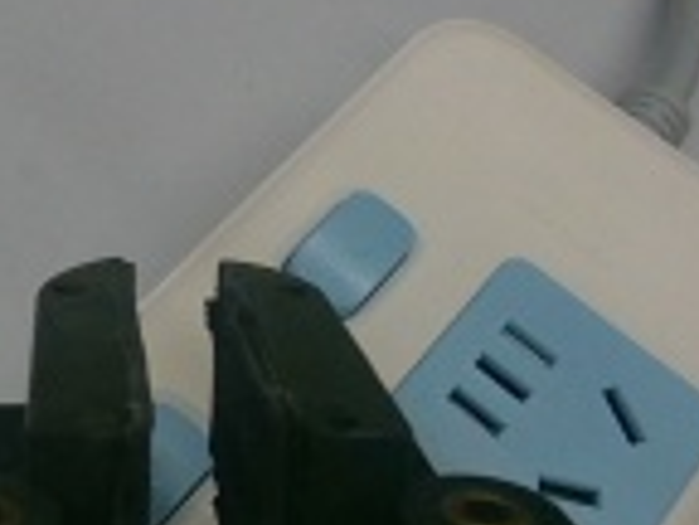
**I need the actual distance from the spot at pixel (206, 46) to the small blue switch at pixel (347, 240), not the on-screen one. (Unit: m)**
0.065

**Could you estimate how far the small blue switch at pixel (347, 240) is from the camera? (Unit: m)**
0.143

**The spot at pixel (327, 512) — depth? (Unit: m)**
0.076

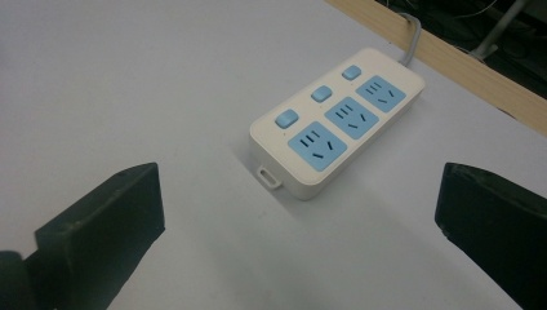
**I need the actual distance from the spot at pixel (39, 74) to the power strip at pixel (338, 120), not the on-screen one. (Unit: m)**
0.285

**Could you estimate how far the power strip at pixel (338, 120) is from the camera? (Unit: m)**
0.223

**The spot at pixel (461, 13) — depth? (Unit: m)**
1.484

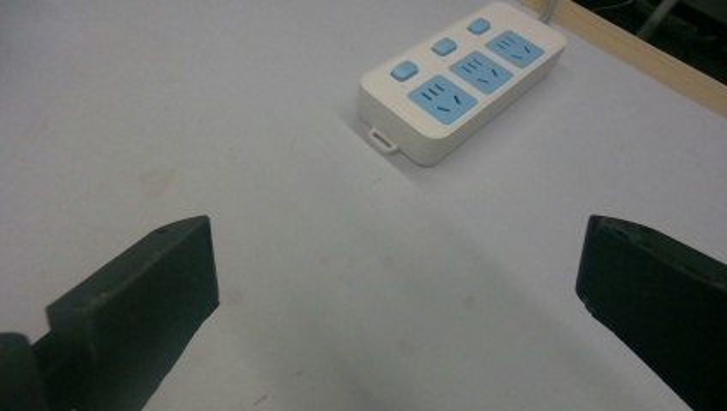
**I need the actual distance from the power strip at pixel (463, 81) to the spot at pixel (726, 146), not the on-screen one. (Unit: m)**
0.210

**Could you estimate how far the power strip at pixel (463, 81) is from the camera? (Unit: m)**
0.244

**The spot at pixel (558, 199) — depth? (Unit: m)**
0.237

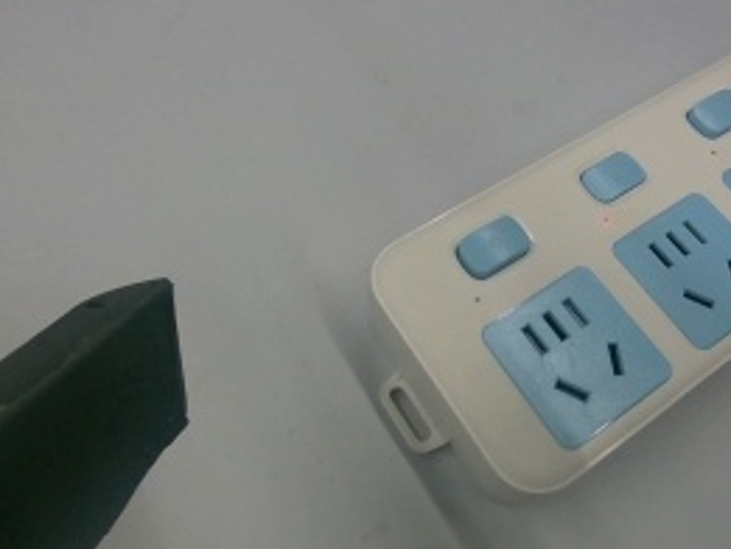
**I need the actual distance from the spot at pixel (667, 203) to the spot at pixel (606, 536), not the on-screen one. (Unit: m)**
0.088

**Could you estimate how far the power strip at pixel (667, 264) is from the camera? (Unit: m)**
0.148

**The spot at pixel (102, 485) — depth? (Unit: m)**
0.077

